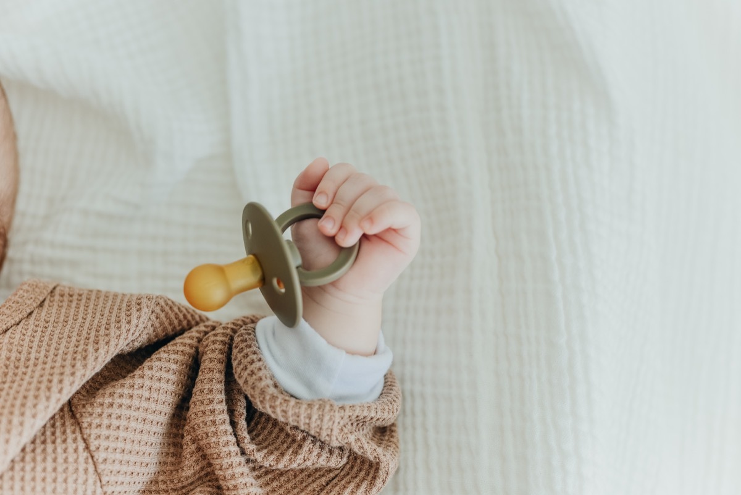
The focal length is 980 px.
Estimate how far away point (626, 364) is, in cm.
37.7
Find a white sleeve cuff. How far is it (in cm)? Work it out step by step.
Location: (320, 364)
Endpoints: (258, 343), (382, 386)
Size in the image = √((382 - 258)² + (386 - 343)²) = 131 px
Real size ≈ 4.7 cm
Depth = focal length · real size / size in the image = 980 · 4.7 / 131 = 35.2 cm
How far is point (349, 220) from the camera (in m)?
0.330
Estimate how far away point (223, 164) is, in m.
0.440
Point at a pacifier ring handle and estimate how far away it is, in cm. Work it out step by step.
Location: (334, 265)
Endpoints: (292, 207), (336, 279)
Size in the image = √((336 - 292)² + (279 - 207)²) = 84 px
Real size ≈ 2.8 cm
Depth = focal length · real size / size in the image = 980 · 2.8 / 84 = 32.7 cm
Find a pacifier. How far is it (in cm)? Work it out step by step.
Location: (266, 266)
Endpoints: (184, 293), (358, 242)
Size in the image = √((358 - 184)² + (293 - 242)²) = 181 px
Real size ≈ 5.6 cm
Depth = focal length · real size / size in the image = 980 · 5.6 / 181 = 30.3 cm
